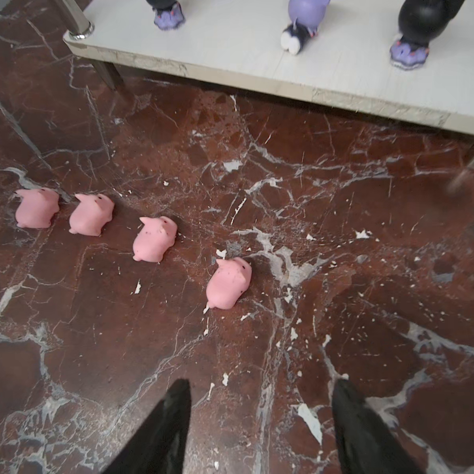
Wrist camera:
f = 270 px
Q: Is the target, the pink pig near [92, 214], left or right of where the fingers are? Tell me briefly.
A: Confirmed: left.
Q: how far do I still have to push forward to be even with the pink pig near [92, 214]
Answer in millimeters. Tell me briefly.
A: That'd be 190 mm.
